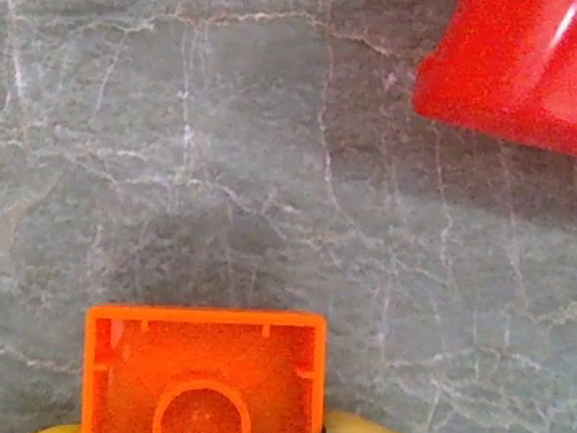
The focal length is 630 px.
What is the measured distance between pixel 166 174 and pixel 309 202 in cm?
2.3

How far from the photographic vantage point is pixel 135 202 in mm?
98

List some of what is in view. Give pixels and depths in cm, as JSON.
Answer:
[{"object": "square orange brick", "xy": [201, 432], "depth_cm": 8.3}, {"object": "red tray", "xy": [569, 42], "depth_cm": 6.7}]

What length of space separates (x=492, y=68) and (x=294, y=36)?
41 mm

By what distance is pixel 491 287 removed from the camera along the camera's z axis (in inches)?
4.15

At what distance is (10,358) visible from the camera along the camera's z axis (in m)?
0.09

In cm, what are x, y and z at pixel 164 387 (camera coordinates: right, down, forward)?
(-1.6, 2.3, 8.3)

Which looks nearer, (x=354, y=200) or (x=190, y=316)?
(x=190, y=316)

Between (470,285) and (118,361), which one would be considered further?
(470,285)

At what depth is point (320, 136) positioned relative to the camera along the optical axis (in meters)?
0.10

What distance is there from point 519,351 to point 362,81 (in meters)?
0.05

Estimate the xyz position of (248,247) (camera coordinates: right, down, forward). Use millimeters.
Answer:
(-7, 5, 100)

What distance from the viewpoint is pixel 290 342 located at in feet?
0.28

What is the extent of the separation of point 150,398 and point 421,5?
0.248 feet

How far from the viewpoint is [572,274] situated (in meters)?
0.11

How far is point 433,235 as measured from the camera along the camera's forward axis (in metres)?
0.10

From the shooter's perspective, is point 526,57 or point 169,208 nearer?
point 526,57

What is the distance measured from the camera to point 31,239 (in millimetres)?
95
